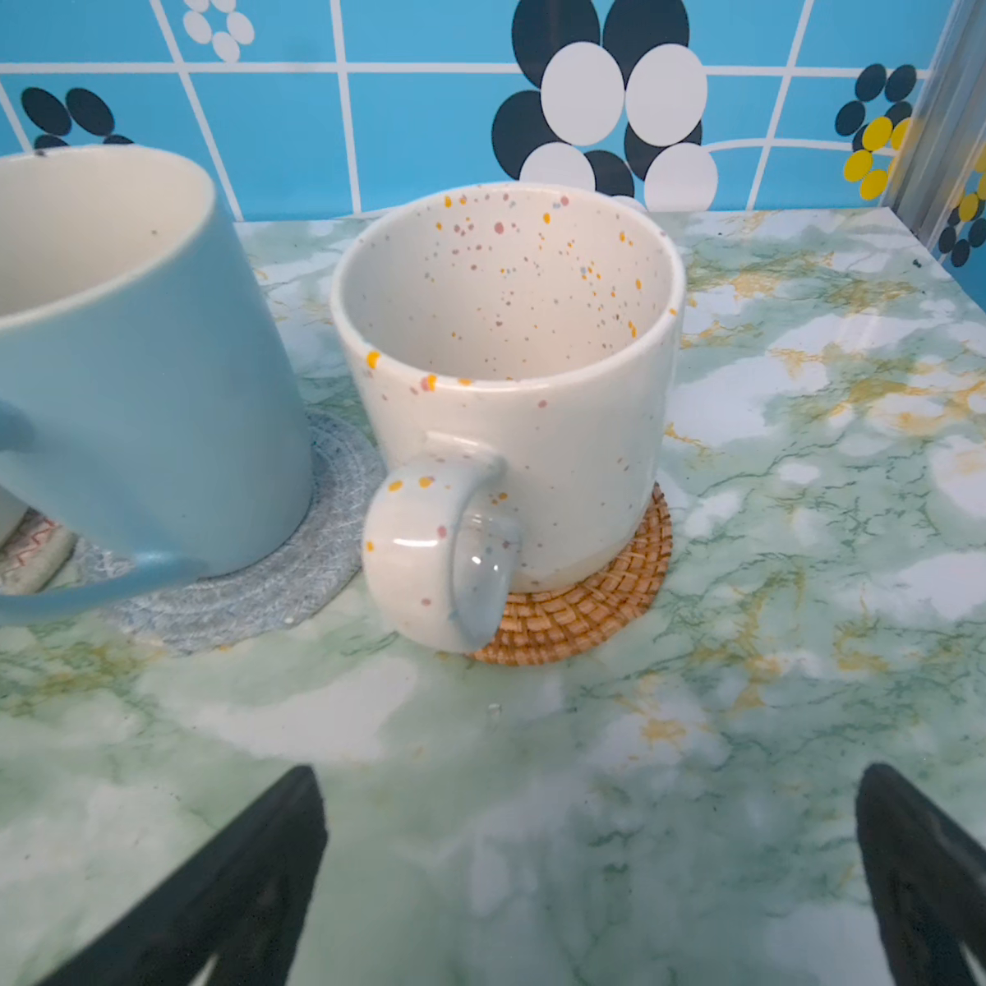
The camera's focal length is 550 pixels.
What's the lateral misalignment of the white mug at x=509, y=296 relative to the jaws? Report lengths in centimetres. Left by 2.3 cm
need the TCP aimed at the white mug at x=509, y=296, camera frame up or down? Up
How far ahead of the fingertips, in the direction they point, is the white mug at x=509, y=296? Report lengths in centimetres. ~12.8 cm
